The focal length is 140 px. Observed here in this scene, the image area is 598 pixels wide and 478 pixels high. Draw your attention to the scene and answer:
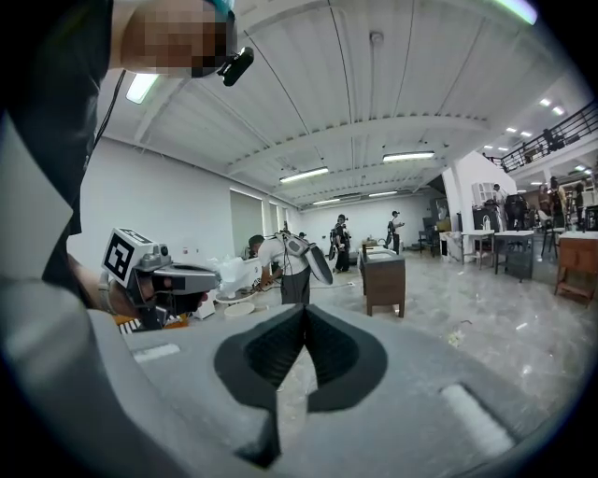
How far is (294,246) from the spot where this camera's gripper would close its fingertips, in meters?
1.278

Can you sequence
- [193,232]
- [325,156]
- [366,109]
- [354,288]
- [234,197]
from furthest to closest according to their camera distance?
[234,197] → [325,156] → [354,288] → [193,232] → [366,109]

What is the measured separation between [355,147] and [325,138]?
3.202 feet

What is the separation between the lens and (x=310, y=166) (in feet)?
11.278

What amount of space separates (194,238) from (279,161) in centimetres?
242.1

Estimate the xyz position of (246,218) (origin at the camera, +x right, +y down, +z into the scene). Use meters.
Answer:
(-1.564, -0.443, 3.751)

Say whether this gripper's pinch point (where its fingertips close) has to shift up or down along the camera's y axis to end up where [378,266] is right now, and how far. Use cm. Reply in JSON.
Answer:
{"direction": "down", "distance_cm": 32.0}

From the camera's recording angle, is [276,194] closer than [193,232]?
No

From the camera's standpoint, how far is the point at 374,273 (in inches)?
60.58

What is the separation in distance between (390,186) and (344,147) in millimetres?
2912

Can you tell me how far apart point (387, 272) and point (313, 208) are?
3856 millimetres

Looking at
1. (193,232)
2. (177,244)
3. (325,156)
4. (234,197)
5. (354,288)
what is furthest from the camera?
(234,197)

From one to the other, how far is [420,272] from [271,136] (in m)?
4.235

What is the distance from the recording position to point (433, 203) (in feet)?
13.598

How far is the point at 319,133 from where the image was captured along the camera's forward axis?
212.9cm

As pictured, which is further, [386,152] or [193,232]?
[386,152]

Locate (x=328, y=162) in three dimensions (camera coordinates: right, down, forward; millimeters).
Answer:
(653, -1819, 3309)

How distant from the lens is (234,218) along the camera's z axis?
3.342 meters

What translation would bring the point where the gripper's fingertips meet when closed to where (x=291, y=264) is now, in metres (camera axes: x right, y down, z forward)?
(-0.099, 0.248, 1.294)

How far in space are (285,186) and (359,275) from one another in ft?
11.132

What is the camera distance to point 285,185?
14.122 feet

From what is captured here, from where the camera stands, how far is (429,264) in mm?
3005

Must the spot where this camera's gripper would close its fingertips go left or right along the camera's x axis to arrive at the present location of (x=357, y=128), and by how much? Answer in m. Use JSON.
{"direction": "right", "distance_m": 0.915}

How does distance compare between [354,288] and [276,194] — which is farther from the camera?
[276,194]

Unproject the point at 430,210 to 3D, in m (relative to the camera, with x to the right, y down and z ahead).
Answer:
(4.933, -0.941, 4.317)

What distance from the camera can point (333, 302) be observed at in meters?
2.236

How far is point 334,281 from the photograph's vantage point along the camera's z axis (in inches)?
128.75
